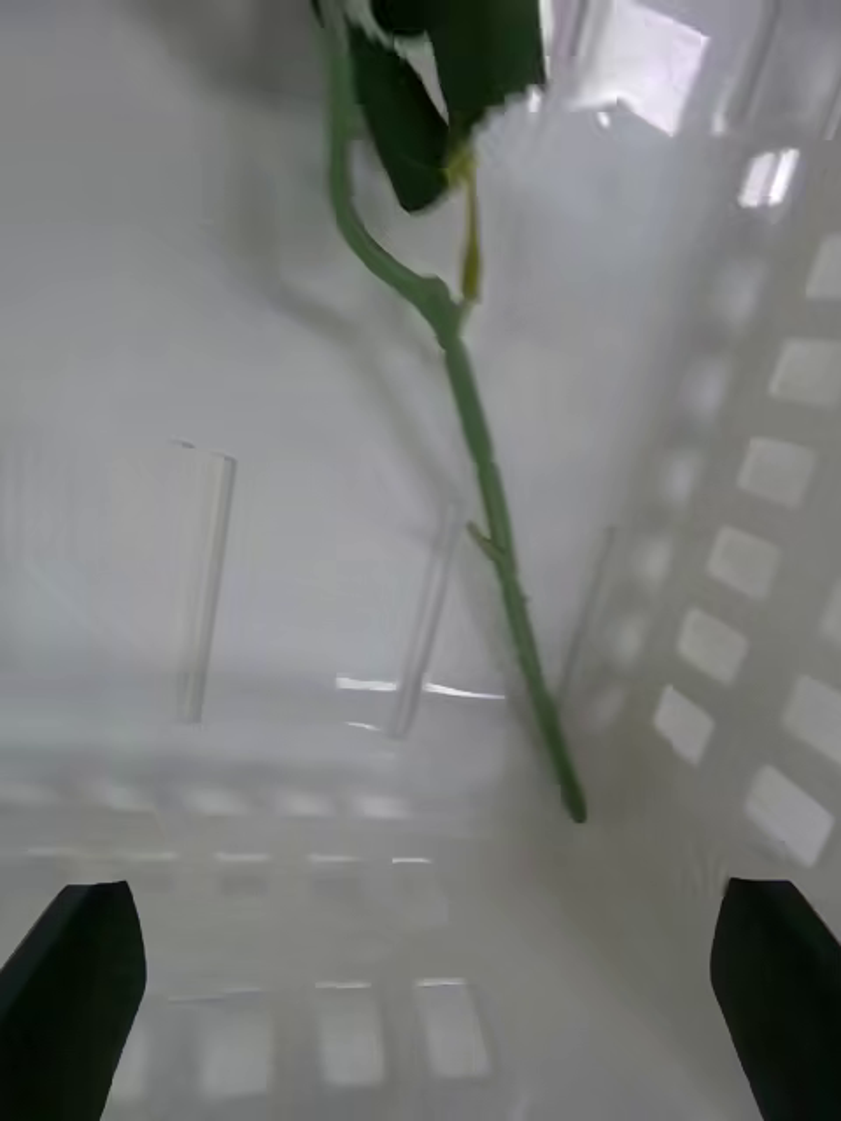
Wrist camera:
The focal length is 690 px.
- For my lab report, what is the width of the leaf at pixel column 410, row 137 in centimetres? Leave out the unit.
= 1.2
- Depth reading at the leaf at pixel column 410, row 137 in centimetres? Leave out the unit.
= 12.9
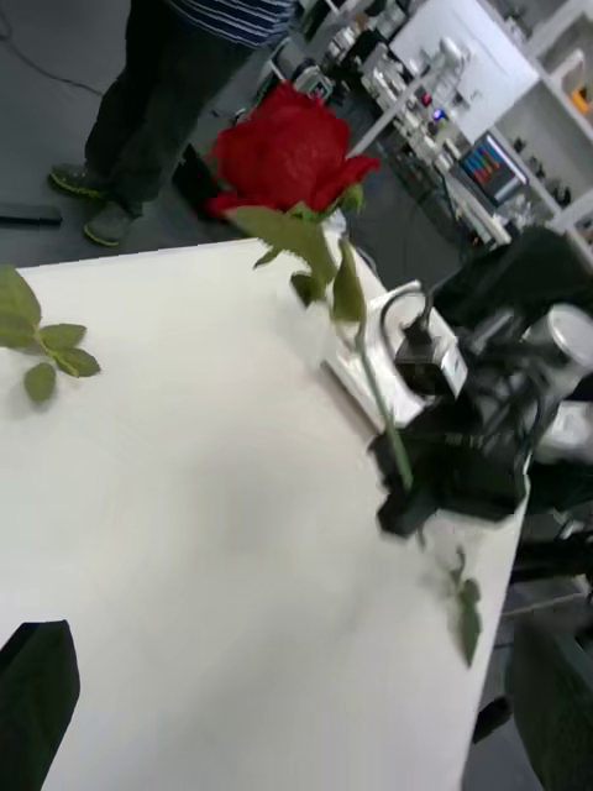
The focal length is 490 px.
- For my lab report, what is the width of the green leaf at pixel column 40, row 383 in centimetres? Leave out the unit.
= 2.6
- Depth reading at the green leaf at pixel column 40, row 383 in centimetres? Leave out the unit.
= 43.7
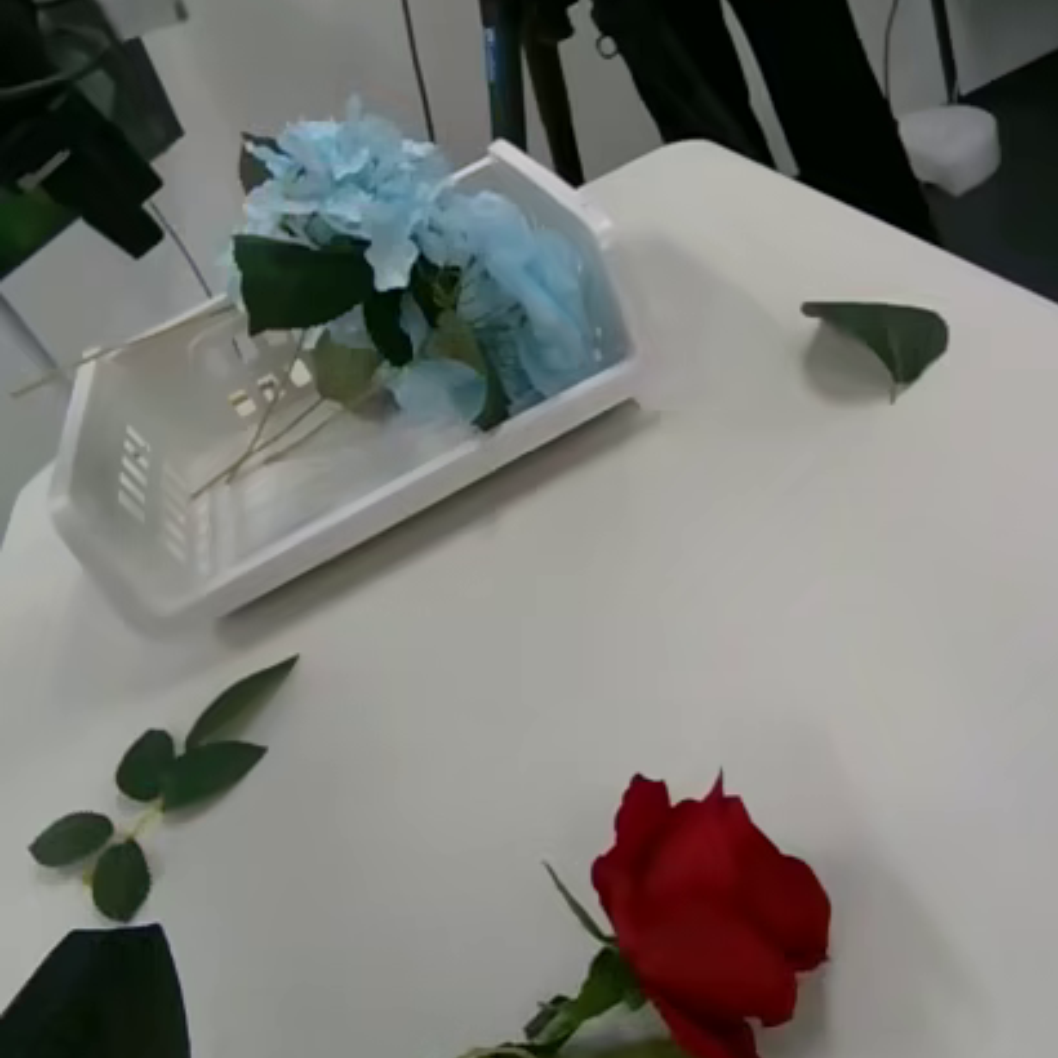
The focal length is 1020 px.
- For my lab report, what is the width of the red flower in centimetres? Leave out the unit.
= 7.6
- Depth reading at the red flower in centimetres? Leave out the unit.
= 30.7
